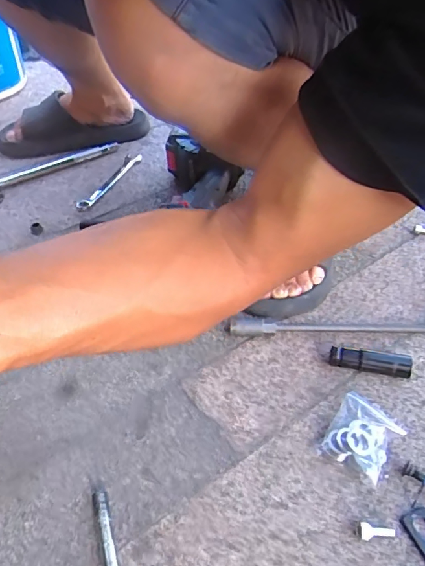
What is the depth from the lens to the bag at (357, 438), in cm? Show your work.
Edge pixels: (343, 398), (406, 435)
Real size across the view ~ 6.6 cm
Size in the image = sqrt((406 - 343)**2 + (435 - 398)**2) = 73 px
Focal length ~ 450 px
Distance = focal length * real size / size in the image = 450 * 6.6 / 73 = 40.7 cm
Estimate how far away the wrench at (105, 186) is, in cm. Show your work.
Edge pixels: (78, 210), (140, 154)
Real size across the view ~ 13.3 cm
Size in the image = sqrt((140 - 78)**2 + (210 - 154)**2) = 84 px
Distance = focal length * real size / size in the image = 450 * 13.3 / 84 = 71.2 cm
